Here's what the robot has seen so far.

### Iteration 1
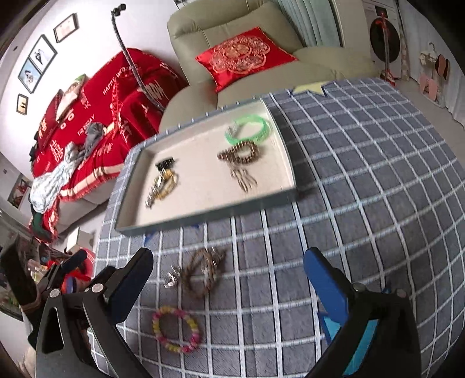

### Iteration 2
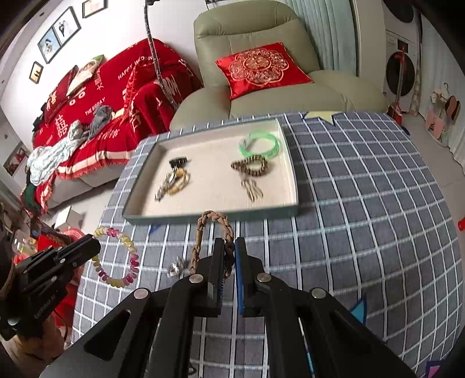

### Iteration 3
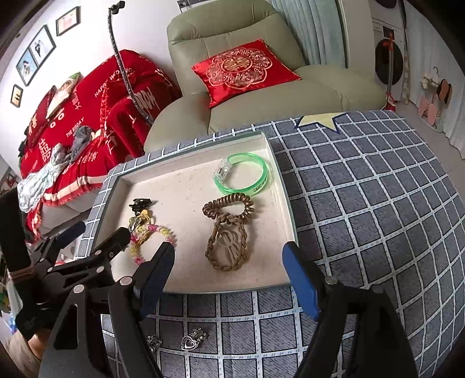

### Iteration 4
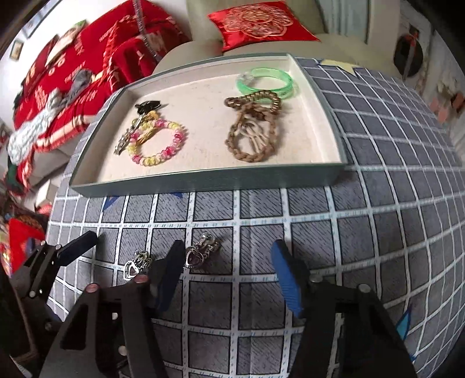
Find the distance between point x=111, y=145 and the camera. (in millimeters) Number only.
215
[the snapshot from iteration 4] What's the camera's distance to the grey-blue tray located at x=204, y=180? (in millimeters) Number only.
133
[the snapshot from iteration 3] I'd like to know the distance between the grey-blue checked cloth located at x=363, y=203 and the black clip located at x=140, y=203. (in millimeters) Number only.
317
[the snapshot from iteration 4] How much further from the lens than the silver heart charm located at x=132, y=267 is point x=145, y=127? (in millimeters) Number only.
62
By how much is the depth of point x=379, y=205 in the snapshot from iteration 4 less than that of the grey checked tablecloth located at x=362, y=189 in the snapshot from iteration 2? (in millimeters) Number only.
109
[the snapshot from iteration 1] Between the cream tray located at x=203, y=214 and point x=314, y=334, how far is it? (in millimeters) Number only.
182
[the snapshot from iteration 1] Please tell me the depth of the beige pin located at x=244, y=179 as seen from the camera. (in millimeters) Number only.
245
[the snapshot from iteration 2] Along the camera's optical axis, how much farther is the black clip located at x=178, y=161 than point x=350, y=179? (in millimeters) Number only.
105
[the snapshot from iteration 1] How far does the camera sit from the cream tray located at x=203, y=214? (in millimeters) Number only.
210
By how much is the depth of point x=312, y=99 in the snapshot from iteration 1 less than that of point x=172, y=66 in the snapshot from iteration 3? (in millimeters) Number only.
822
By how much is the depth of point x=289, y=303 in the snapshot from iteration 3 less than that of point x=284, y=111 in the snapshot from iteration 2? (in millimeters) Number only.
417
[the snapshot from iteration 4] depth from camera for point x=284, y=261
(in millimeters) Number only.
88
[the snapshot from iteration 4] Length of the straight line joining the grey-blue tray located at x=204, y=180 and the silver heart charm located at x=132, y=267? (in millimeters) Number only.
100
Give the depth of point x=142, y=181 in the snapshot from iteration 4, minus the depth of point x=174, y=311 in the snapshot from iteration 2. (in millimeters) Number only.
80
